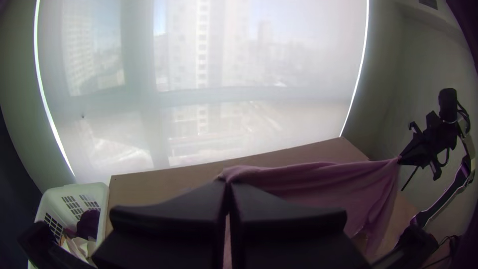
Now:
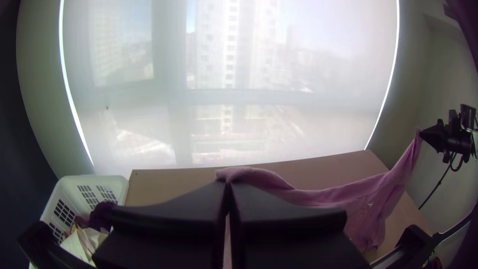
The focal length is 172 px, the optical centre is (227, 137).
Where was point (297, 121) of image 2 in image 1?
[272, 116]
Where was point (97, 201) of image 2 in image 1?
[82, 211]
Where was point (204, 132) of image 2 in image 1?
[180, 134]
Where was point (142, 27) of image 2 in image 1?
[113, 33]
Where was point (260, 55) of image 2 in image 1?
[231, 52]
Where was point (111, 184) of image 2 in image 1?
[93, 192]
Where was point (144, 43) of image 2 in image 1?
[116, 48]
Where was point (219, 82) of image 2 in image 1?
[192, 83]
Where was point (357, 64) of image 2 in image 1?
[330, 55]
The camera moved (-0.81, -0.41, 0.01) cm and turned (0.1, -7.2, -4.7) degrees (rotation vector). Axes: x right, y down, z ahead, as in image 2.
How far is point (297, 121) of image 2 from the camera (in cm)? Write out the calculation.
Match in image 1: (272, 116)
Lens distortion: small
Corrected for the turn = (272, 116) rotated by (-0.1, 7.2, 4.7) degrees = (298, 120)
Parallax in x = 298 − 297 = 1 px, too small to triangulate
Depth by eye ≈ 83.1 cm
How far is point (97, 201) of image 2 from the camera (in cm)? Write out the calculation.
Match in image 1: (82, 211)
Lens distortion: too large to triangulate
Depth by eye ≈ 56.6 cm
